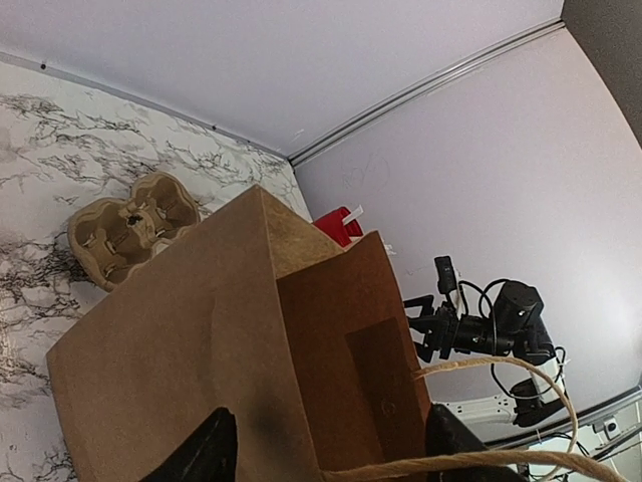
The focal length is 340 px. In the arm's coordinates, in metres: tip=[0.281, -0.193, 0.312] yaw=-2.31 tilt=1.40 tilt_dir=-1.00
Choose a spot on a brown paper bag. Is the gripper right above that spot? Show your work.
Brown paper bag: pixel (200, 362)
Spot straight below the gripper: (270, 434)
Error right in the image ≈ -0.015 m
Error up in the image ≈ 0.028 m
Image right, in the arm's axes = (cos(yaw), sin(yaw)) = (cos(-2.31), sin(-2.31)) = (-0.674, -0.739)
Image up, in the arm's axes = (-sin(yaw), cos(yaw)) = (0.739, -0.674)
Move = error right × image right + error up × image up = -0.015 × (-0.674, -0.739) + 0.028 × (0.739, -0.674) = (0.031, -0.008) m
New position = tip + move = (0.281, -0.193) + (0.031, -0.008) = (0.312, -0.201) m
Length of the move = √(0.031² + (-0.008)²) = 0.032 m
Lined up (within 0.02 m)? 0.032 ≥ 0.02, so no
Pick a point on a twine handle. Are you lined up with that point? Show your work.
Twine handle: pixel (471, 463)
Spot straight below the gripper: (270, 434)
Error right in the image ≈ -0.004 m
Error up in the image ≈ -0.021 m
Image right, in the arm's axes = (cos(yaw), sin(yaw)) = (cos(-2.31), sin(-2.31)) = (-0.674, -0.739)
Image up, in the arm's axes = (-sin(yaw), cos(yaw)) = (0.739, -0.674)
Move = error right × image right + error up × image up = -0.004 × (-0.674, -0.739) + (-0.021) × (0.739, -0.674) = (-0.013, 0.017) m
New position = tip + move = (0.281, -0.193) + (-0.013, 0.017) = (0.268, -0.176) m
Length of the move = √((-0.013)² + 0.017²) = 0.021 m
Lined up (within 0.02 m)? 0.021 ≥ 0.02, so no
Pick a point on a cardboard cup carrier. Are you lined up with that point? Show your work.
Cardboard cup carrier: pixel (130, 226)
Spot straight below the gripper: (270, 434)
Error right in the image ≈ -0.032 m
Error up in the image ≈ 0.251 m
Image right, in the arm's axes = (cos(yaw), sin(yaw)) = (cos(-2.31), sin(-2.31)) = (-0.674, -0.739)
Image up, in the arm's axes = (-sin(yaw), cos(yaw)) = (0.739, -0.674)
Move = error right × image right + error up × image up = -0.032 × (-0.674, -0.739) + 0.251 × (0.739, -0.674) = (0.207, -0.146) m
New position = tip + move = (0.281, -0.193) + (0.207, -0.146) = (0.488, -0.339) m
Length of the move = √(0.207² + (-0.146)²) = 0.253 m
Lined up (within 0.02 m)? 0.253 ≥ 0.02, so no
